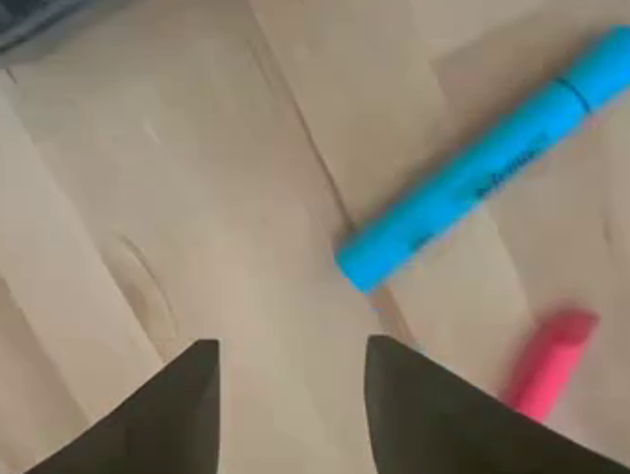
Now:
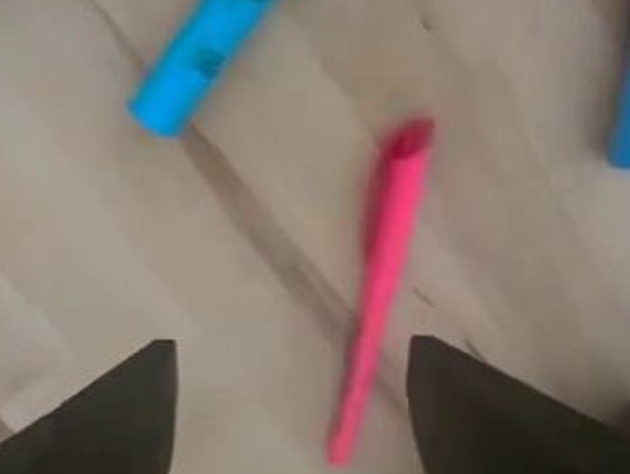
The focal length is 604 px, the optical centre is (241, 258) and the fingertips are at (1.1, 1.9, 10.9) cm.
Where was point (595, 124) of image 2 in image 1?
out of view
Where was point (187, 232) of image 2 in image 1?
[349, 366]
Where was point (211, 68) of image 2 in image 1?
[419, 244]
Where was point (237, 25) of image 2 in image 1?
[454, 215]
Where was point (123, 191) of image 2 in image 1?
[301, 321]
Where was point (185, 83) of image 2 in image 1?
[393, 252]
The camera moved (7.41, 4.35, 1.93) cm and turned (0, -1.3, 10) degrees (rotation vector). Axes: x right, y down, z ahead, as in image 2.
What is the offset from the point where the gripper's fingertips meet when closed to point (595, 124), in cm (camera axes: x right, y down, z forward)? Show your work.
Same point in image 1: out of view, so can't triangulate
Estimated depth ≈ 20.2 cm
Right of the camera ≈ 12.0 cm
Down from the camera ≈ -4.6 cm
From the fingertips = (right, down, depth) - fingertips = (12.0, -4.6, 20.2) - (1.1, 1.9, 10.9) = (10.9, -6.5, 9.3) cm
Is that point where the fingertips would close? no
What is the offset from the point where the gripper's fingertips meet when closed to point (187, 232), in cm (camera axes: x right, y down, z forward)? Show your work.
Same point in image 1: (349, 366)
Lens distortion: small
Without the rotation = (349, 366) rotated by (0, 1.3, -10) degrees = (380, 345)
Shift in x = 380 - 187 = 193 px
Pixels from centre = 380 - 241 = 139 px
Depth = (focal length * move right - pixels from centre * move ahead) / shift = (604 * 7.41 - 139 * 1.93) / 193 = (4475.64 - 268.27) / 193 = 4207.37 / 193 = 21.8 cm
Right of the camera = (x - centre x) * depth / focal length = (187 - 241) * 21.8 / 604 = -1.9 cm
Down from the camera = (y - centre y) * depth / focal length = (232 - 258) * 21.8 / 604 = -0.9 cm
From the fingertips = (right, down, depth) - fingertips = (-1.9, -0.9, 21.8) - (1.1, 1.9, 10.9) = (-3.0, -2.8, 10.9) cm
Is that point where the fingertips would close? no
